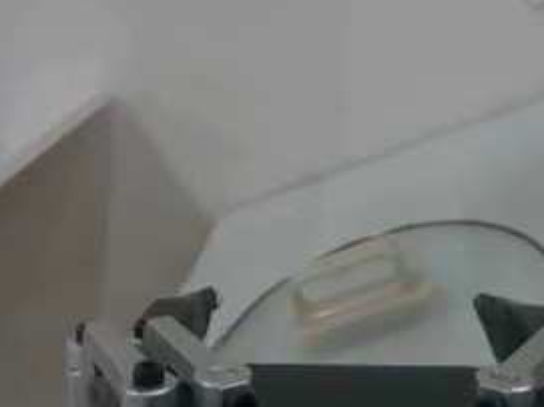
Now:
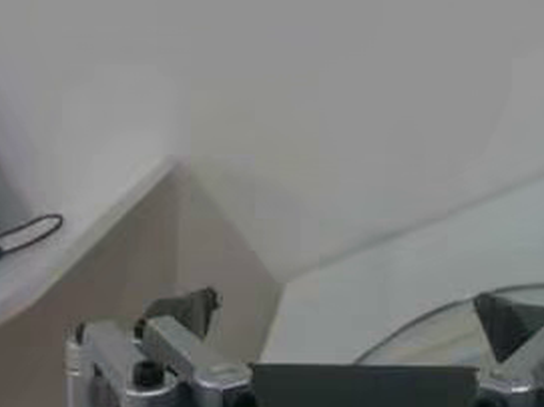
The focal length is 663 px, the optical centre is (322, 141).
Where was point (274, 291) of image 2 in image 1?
[203, 227]
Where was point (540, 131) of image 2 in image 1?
[464, 80]
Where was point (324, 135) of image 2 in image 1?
[257, 75]
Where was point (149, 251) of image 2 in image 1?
[82, 183]
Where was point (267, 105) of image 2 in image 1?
[203, 43]
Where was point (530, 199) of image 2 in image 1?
[450, 145]
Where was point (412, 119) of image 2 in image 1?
[343, 63]
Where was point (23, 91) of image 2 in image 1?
out of view
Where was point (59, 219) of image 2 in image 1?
out of view
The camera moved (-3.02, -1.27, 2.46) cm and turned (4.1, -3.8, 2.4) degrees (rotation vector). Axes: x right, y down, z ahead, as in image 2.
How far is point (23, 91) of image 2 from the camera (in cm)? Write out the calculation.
Match in image 1: out of view, so can't triangulate
Depth: about 84.0 cm
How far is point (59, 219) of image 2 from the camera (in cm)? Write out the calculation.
Match in image 1: out of view, so can't triangulate
Depth: about 70.7 cm
